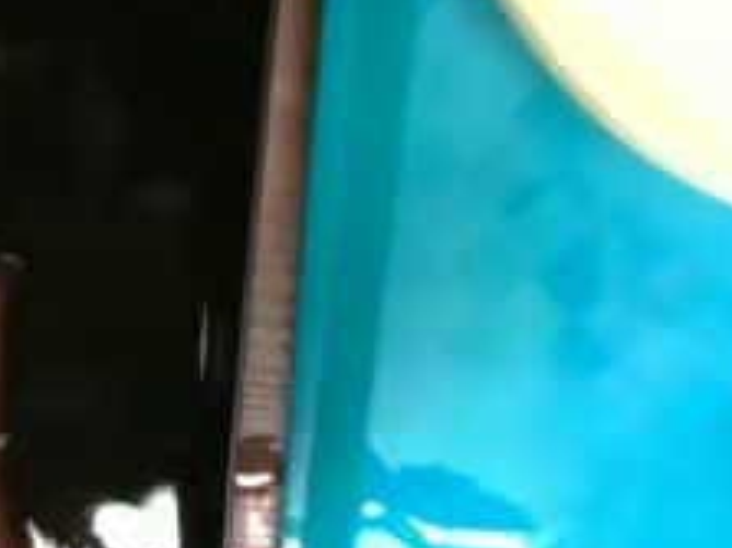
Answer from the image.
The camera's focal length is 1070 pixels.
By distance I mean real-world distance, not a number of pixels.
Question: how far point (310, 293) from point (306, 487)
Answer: 4.1 centimetres.

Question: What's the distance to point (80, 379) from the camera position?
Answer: 20.4 centimetres.

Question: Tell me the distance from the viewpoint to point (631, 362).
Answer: 21.0 centimetres.

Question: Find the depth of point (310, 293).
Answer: 19.6 centimetres.

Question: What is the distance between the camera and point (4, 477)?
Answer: 20.9 centimetres.

